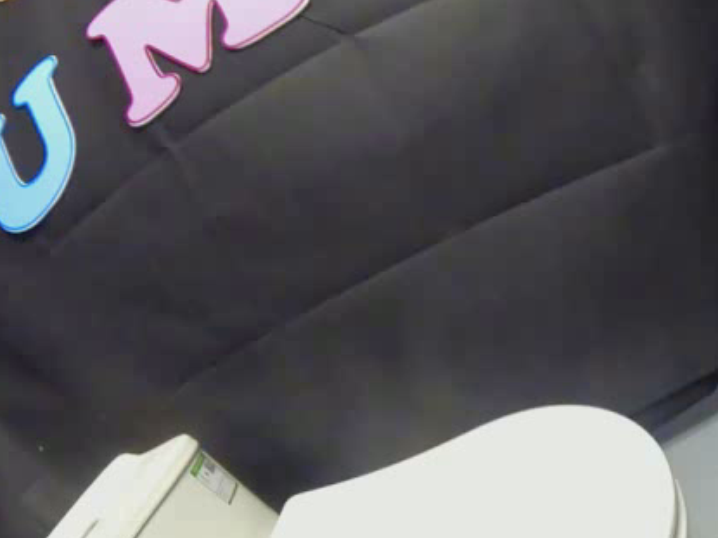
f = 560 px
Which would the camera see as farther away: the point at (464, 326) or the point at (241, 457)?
point at (241, 457)
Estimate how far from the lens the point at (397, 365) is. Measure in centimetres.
97.7
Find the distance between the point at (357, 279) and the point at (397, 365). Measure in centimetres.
19.1
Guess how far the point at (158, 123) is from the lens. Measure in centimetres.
92.6
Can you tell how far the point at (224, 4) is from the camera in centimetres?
85.1
